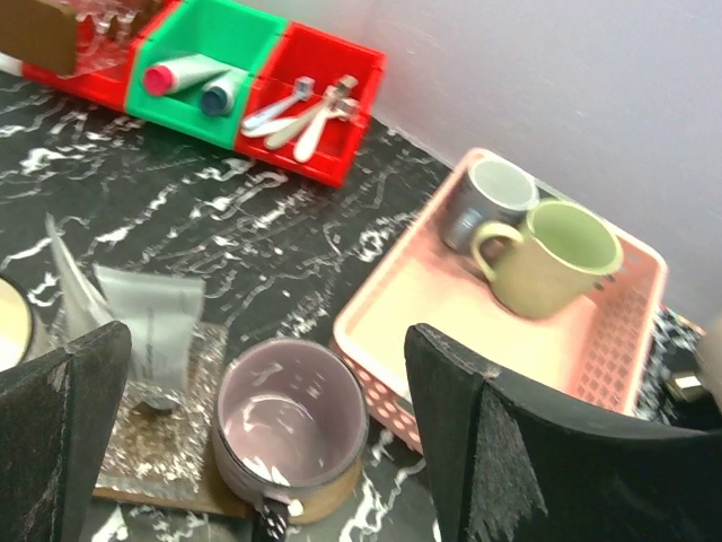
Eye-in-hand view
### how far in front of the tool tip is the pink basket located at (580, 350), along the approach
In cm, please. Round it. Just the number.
16

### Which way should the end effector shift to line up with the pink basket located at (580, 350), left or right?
right

